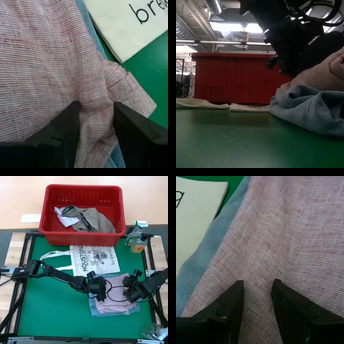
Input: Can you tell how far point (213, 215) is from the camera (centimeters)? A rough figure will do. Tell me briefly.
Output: From where the picture was taken, point (213, 215) is about 20 centimeters away.
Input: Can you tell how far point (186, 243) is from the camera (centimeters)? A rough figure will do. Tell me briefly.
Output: From where the picture was taken, point (186, 243) is about 18 centimeters away.
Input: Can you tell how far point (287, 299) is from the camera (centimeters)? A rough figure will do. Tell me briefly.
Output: From where the picture was taken, point (287, 299) is about 8 centimeters away.
